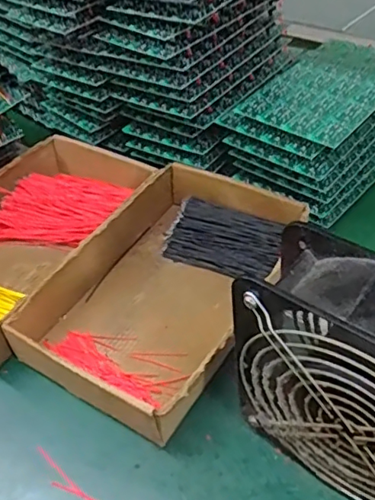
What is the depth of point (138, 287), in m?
0.426
